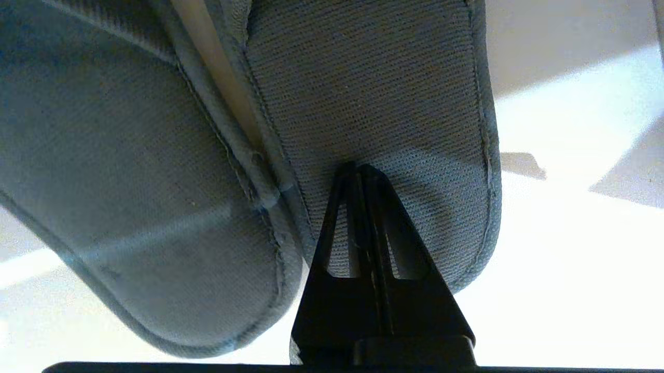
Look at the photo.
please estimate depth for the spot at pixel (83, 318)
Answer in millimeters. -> 202 mm
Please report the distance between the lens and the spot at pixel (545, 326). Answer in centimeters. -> 23.0 cm
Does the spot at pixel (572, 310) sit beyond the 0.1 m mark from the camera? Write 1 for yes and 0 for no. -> 1
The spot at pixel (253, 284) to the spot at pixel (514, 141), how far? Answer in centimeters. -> 16.8 cm
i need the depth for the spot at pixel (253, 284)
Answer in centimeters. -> 18.3 cm
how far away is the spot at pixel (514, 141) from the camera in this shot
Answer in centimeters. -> 19.1 cm
